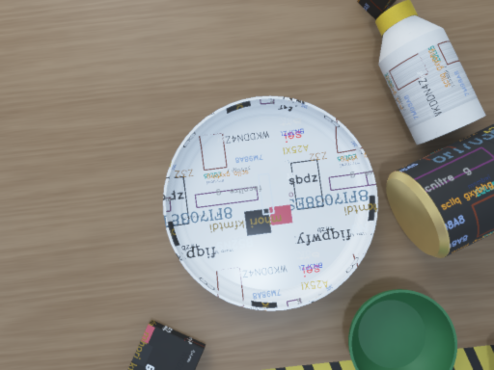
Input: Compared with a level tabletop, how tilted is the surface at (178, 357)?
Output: Approximately 0°
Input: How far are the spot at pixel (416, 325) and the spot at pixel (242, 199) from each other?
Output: Approximately 18.4cm
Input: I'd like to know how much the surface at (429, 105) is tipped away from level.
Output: Approximately 40°
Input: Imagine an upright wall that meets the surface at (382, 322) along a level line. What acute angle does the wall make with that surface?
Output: Approximately 90°
